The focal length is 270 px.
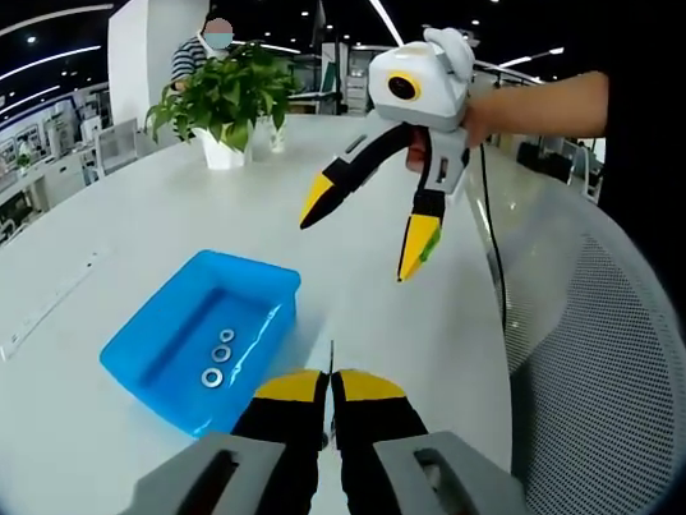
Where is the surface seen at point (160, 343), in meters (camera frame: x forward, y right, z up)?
(0.206, -0.173, -0.084)

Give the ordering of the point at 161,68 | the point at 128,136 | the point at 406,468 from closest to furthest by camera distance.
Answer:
the point at 406,468 → the point at 128,136 → the point at 161,68

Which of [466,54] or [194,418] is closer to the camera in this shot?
[466,54]

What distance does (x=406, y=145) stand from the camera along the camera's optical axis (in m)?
0.224

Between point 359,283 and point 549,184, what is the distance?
0.977 feet

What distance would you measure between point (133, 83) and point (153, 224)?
306.0 centimetres

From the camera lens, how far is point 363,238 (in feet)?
1.291

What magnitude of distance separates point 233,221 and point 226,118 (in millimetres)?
291

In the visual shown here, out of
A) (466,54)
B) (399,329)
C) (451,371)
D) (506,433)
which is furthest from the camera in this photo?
(399,329)

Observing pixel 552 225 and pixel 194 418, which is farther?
pixel 552 225

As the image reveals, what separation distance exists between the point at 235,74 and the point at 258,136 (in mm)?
569

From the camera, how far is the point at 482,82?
14.193ft

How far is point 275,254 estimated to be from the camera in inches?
13.80

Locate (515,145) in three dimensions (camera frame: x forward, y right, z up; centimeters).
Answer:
(396.6, 326.0, 204.6)

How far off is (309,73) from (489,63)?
3.930 m

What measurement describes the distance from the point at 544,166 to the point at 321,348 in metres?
5.080

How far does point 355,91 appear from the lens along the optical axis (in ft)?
17.745

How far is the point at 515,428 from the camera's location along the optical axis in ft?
0.587

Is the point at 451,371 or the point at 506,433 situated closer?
the point at 506,433

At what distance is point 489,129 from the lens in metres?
0.216

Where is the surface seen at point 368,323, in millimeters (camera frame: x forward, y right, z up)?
(265, 26, -67)

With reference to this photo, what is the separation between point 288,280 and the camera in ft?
0.798

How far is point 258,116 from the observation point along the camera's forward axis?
0.589m
